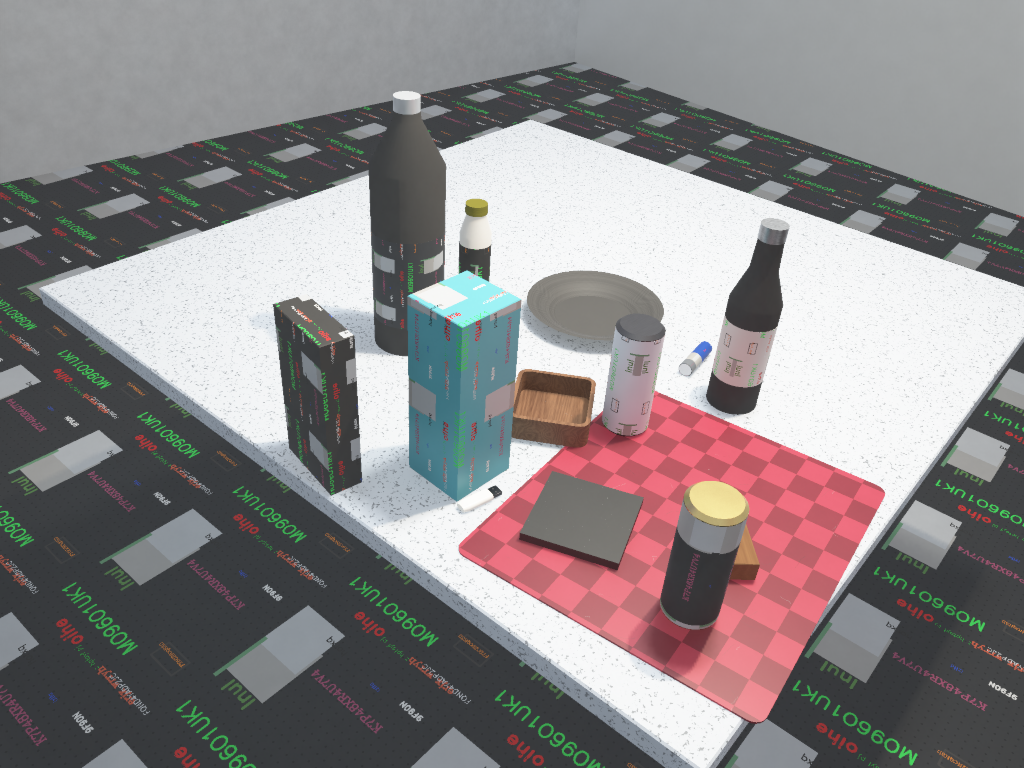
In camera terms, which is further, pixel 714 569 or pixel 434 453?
pixel 434 453

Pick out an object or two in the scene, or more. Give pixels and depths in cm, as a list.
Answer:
- battery (695,358): 110.2 cm
- tray (553,408): 102.0 cm

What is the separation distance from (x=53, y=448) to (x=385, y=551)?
1.525 metres

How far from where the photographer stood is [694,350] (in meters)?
1.118

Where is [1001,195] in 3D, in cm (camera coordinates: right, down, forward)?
(197.1, -75.9, 354.5)

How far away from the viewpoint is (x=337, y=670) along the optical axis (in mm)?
1602

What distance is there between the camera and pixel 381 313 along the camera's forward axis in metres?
1.076

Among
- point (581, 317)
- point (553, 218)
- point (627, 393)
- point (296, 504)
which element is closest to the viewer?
point (627, 393)

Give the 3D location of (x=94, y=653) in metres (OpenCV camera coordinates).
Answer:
(-0.759, 0.490, 1.601)

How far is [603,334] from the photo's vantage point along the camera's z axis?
116.1cm

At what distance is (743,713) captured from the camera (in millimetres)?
707

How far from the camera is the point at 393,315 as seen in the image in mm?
1067

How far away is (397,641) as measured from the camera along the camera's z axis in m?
1.662

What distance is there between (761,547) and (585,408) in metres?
0.263

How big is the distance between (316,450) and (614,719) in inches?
15.03

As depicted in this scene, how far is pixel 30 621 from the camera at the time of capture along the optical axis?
5.412ft

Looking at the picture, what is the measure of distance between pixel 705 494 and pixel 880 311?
0.688 meters

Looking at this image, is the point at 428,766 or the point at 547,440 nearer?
the point at 547,440
